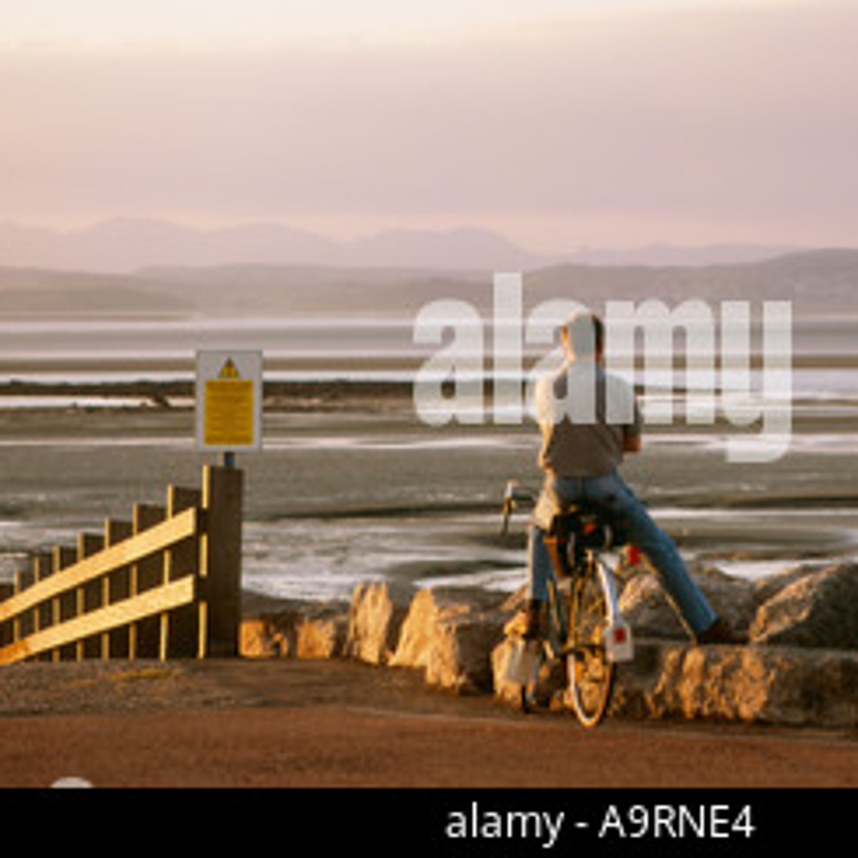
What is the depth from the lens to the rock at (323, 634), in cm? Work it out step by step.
Edges: (294, 638), (346, 638)
Physical span parallel to the image plane ≈ 32.5 cm
Span in pixels = 346 - 294 = 52 px
Focal length ≈ 2640 px
Depth = focal length × physical span / span in pixels = 2640 × 32.5 / 52 = 1650.0 cm
